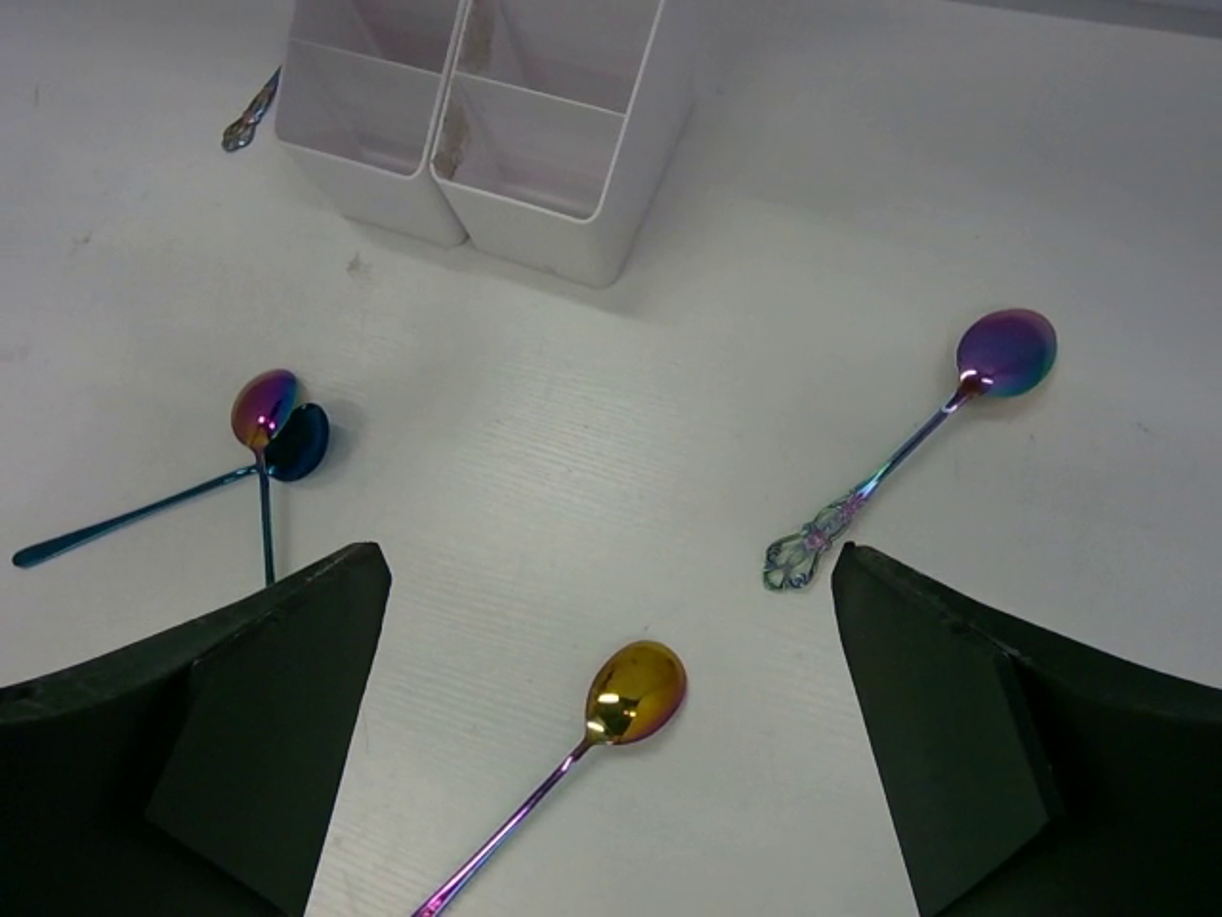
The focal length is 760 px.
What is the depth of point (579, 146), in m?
0.383
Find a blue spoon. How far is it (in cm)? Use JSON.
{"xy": [294, 453], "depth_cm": 40.2}
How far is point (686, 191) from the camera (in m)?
0.434
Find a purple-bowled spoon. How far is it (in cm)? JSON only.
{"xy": [1007, 352], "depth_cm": 36.8}
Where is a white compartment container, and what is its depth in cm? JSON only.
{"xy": [545, 134], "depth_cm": 38.4}
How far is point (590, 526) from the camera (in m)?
0.390
